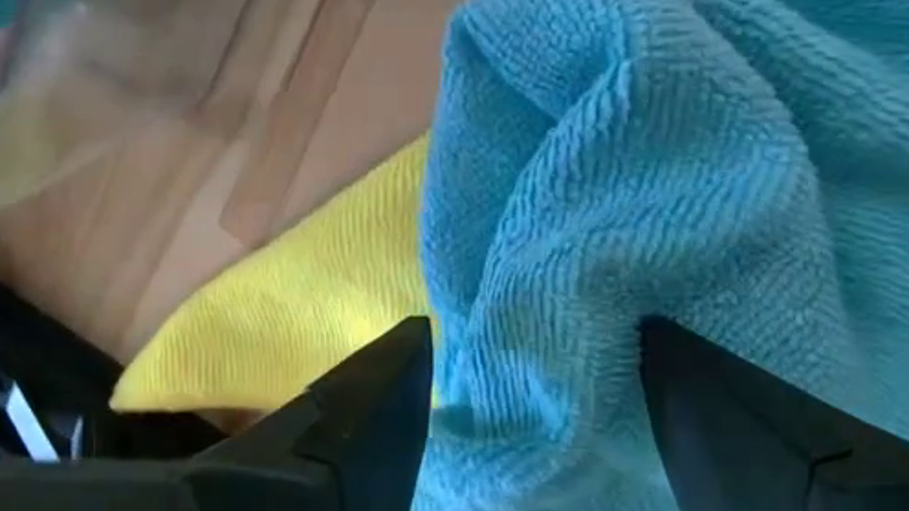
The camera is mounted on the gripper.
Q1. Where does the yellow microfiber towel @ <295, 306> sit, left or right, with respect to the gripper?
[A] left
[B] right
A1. A

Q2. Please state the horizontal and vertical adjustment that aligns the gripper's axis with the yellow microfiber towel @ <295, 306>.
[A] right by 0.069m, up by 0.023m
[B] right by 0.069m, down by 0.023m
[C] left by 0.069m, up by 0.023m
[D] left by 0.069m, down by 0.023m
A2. D

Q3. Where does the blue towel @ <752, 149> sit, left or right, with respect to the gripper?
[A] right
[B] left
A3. A

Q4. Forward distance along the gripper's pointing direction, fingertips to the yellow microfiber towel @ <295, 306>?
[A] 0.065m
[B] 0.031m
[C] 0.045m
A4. A

